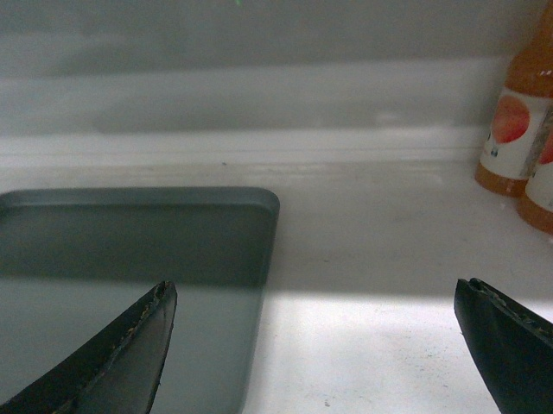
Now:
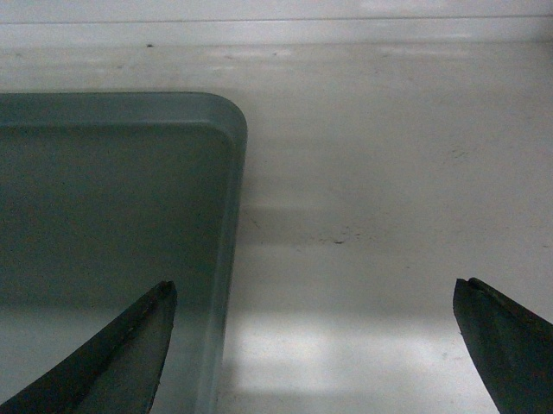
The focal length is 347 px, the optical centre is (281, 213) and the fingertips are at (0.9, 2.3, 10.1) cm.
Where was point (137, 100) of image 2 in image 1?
[219, 191]
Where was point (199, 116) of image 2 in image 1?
[252, 199]
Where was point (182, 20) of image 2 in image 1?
[244, 150]
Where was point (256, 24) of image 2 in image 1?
[288, 153]
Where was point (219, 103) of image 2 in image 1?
[265, 193]
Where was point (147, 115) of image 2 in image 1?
[221, 199]
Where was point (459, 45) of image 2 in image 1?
[409, 164]
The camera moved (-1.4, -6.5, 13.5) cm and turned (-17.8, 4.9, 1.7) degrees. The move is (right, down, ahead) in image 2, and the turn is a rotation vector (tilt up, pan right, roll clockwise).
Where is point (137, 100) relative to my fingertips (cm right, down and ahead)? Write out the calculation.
In image 1: (219, 191)
Lens distortion: small
Without the rotation = (219, 191) rotated by (17.8, -4.9, -1.7) degrees = (180, 78)
Parallax in x = 180 - 137 = 43 px
Pixels from centre = 180 - 281 = -101 px
Depth = (focal length × move right - pixels from centre × move ahead) / parallax = (347 × (-1.4) - (-101) × 13.5) / 43 = (-485.8 - (-1363.5)) / 43 = 877.7 / 43 = 20.4 cm
Right of the camera = (x - centre x) × depth / focal length = (137 - 281) × 20.4 / 347 = -8.5 cm
Down from the camera = (y - centre y) × depth / focal length = (100 - 213) × 20.4 / 347 = -6.6 cm
Offset = (right, down, depth) - fingertips = (-8.5, -6.6, 20.4) - (0.9, 2.3, 10.1) = (-9.4, -8.9, 10.3) cm
Would closing now pinch that exact spot? no
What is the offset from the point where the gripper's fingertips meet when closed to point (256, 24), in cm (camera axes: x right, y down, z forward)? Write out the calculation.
In image 1: (288, 153)
Lens distortion: small
Without the rotation = (288, 153) rotated by (17.8, -4.9, -1.7) degrees = (253, 31)
Parallax in y = 31 - 24 = 7 px, too small to triangulate
Estimated depth ≈ 24.5 cm
Right of the camera ≈ -1.8 cm
Down from the camera ≈ -13.5 cm
Offset = (right, down, depth) - fingertips = (-1.8, -13.5, 24.5) - (0.9, 2.3, 10.1) = (-2.7, -15.8, 14.4) cm
Would closing now pinch that exact spot? no
